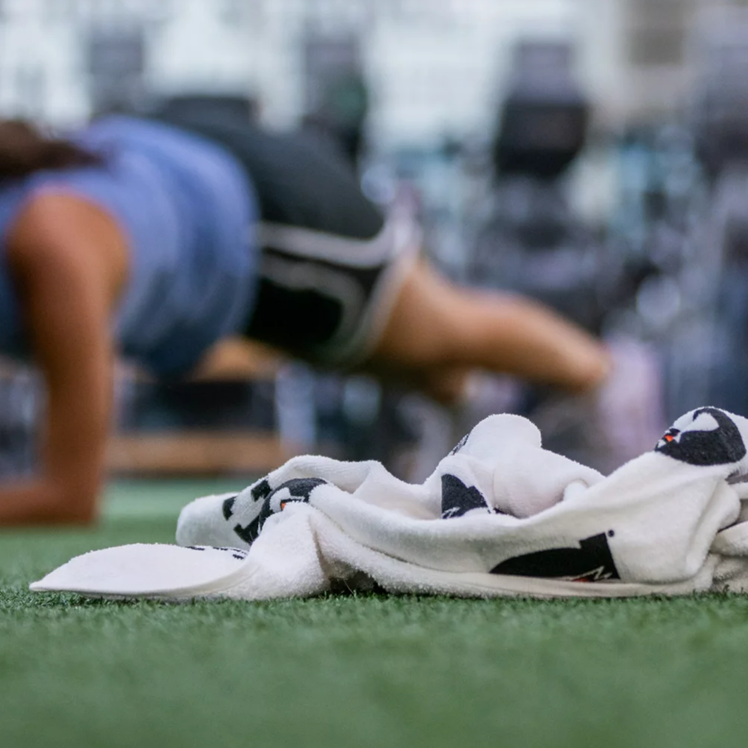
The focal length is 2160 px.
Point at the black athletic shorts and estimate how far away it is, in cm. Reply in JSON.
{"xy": [312, 244], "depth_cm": 253.7}
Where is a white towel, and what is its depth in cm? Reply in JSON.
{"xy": [563, 527], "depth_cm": 131.4}
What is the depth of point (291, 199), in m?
2.53
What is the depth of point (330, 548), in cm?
137.4
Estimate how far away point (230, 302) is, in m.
2.50
